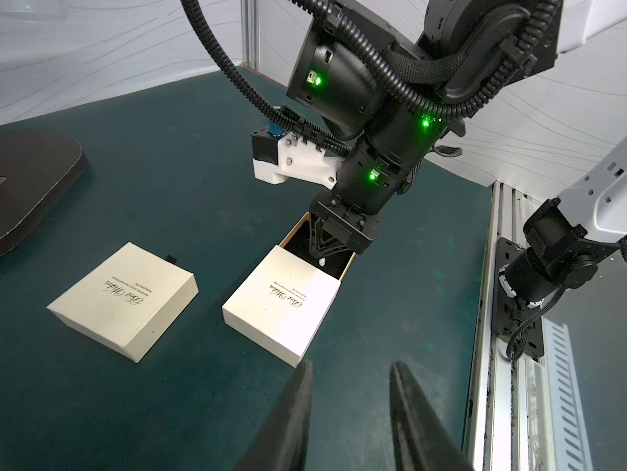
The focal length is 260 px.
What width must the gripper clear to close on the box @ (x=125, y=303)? 85 millimetres
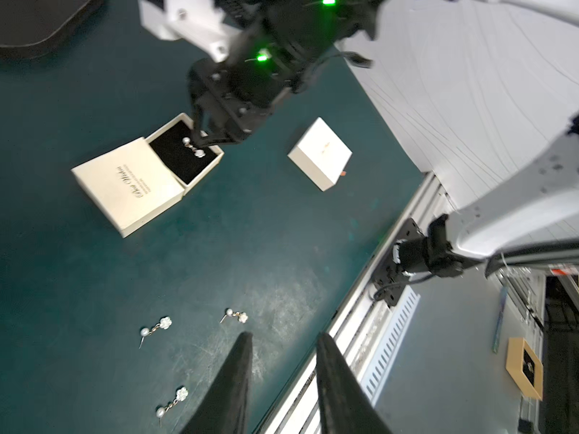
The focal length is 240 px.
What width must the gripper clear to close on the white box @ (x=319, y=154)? 91 millimetres
